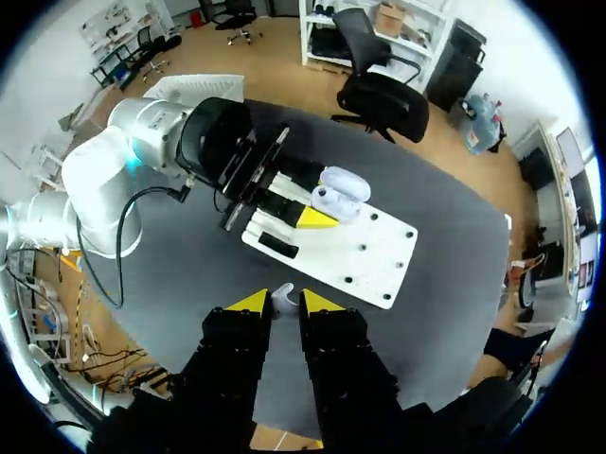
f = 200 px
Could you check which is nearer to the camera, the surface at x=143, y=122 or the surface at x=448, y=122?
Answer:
surface at x=143, y=122
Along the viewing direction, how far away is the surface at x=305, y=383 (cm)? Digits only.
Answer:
27.8
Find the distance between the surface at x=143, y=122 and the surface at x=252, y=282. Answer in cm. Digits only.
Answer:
30.3
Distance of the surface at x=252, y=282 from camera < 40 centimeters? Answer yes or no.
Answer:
yes
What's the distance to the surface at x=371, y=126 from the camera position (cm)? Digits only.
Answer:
111.7
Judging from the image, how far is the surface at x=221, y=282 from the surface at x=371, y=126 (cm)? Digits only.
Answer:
123.9
